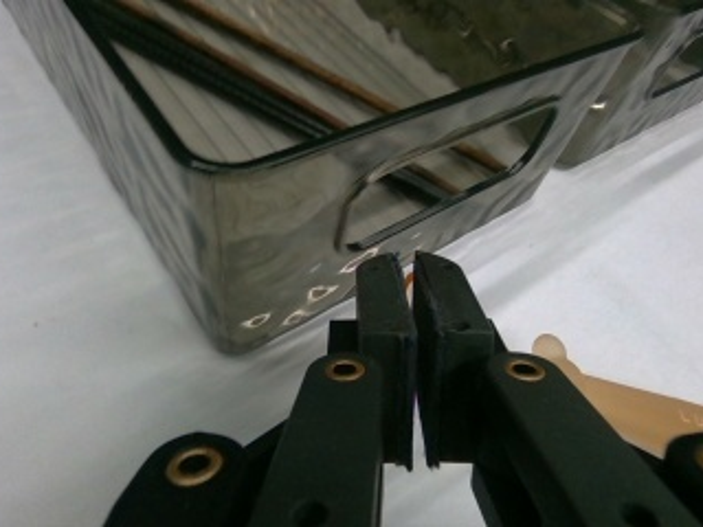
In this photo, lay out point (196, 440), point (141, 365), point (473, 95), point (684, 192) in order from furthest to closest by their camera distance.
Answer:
point (684, 192) → point (141, 365) → point (473, 95) → point (196, 440)

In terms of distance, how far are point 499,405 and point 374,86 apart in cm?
20.2

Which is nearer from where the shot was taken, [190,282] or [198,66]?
[190,282]

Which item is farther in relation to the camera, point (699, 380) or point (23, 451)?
point (699, 380)

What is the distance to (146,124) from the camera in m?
0.090

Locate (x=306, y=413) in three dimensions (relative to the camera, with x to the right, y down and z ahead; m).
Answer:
(-0.006, 0.020, 0.062)

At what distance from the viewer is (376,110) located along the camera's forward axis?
0.223 metres

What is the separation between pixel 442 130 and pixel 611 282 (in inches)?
4.55

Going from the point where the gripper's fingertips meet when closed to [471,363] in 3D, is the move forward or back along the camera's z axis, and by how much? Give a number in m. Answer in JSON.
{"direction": "back", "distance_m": 0.036}

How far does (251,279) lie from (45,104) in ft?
0.466

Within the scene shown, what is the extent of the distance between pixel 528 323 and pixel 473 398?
102mm

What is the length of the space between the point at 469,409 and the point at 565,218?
15.2cm

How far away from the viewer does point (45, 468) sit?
0.118 meters

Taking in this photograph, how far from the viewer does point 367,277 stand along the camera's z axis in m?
0.098

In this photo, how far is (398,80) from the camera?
0.800 feet

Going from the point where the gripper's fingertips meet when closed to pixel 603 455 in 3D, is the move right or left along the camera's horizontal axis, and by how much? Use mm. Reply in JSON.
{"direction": "right", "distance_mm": 16}

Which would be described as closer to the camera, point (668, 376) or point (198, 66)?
point (668, 376)

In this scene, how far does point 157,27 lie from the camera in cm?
23.2

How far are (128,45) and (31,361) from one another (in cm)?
15.5

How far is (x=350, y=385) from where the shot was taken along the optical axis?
0.221 ft

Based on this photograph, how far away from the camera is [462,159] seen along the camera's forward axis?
0.207 m

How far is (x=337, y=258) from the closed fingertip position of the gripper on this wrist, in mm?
27

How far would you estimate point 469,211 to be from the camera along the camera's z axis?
0.560 feet

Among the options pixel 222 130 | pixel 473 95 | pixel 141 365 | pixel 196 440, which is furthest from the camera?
pixel 222 130

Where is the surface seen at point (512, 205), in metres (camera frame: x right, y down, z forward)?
(0.067, -0.024, 0.197)

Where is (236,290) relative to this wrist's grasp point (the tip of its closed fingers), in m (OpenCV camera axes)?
(-0.040, -0.001, 0.004)

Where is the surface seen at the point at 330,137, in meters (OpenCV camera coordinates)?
(-0.004, -0.024, 0.093)
